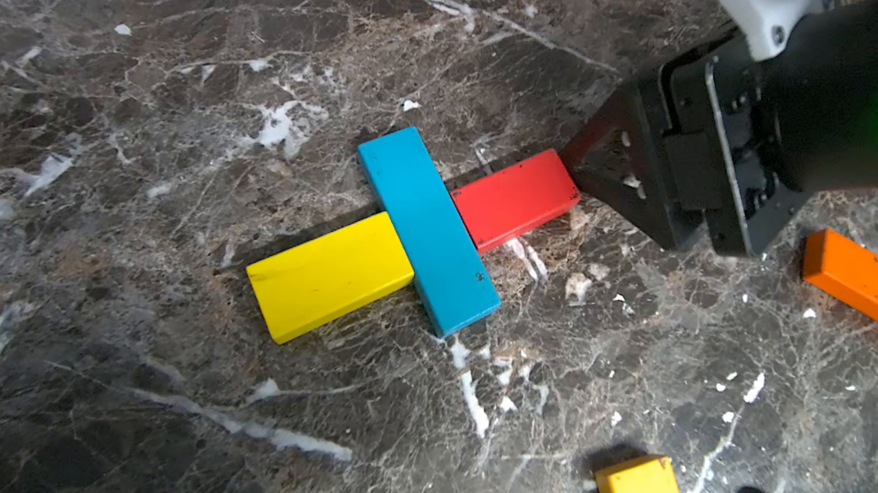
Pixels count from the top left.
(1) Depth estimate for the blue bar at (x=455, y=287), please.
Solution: 20.1 centimeters
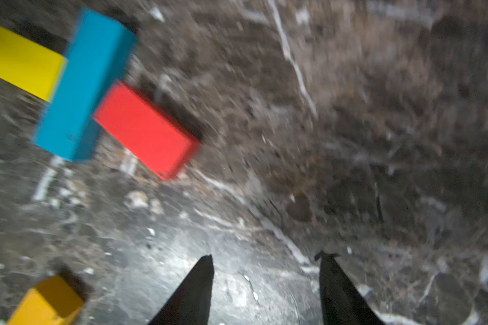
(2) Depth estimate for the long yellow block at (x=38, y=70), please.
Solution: 13.3 centimeters
